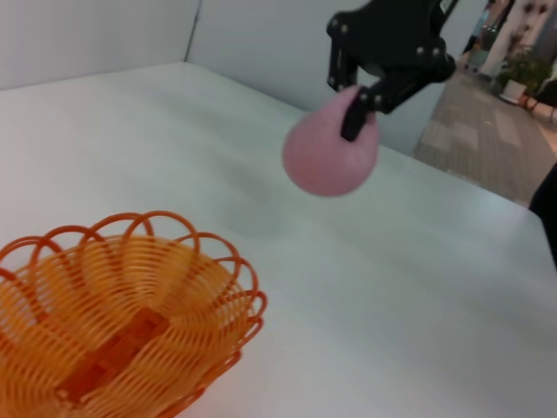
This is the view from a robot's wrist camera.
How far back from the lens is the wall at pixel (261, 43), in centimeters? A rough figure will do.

82

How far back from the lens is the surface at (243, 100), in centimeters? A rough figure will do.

77

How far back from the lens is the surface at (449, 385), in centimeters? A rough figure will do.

36

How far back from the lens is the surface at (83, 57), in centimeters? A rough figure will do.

62

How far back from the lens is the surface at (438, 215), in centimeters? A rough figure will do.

62

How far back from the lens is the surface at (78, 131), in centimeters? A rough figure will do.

51

